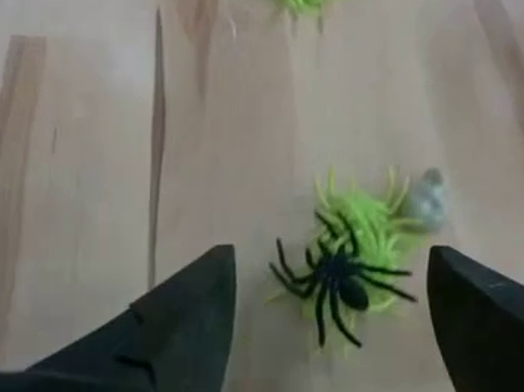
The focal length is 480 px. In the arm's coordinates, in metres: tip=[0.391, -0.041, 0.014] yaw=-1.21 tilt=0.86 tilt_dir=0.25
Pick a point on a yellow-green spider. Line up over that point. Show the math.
Yellow-green spider: at (367, 221)
Spot straight below the gripper: (327, 295)
Offset right in the image: about 0.011 m
Offset up in the image: about 0.020 m
Image right, in the arm's axes = (cos(yaw), sin(yaw)) = (cos(-1.21), sin(-1.21)) = (0.353, -0.936)
Image up, in the arm's axes = (-sin(yaw), cos(yaw)) = (0.936, 0.353)
Move = offset right * image right + offset up * image up = 0.011 * (0.353, -0.936) + 0.020 * (0.936, 0.353) = (0.023, -0.003) m
Target = tip + move = (0.391, -0.041) + (0.023, -0.003) = (0.414, -0.044) m
Length of the move = sqrt(0.023^2 + (-0.003)^2) = 0.023 m
Lined up before the move (within 0.02 m)? 0.023 >= 0.02, so no
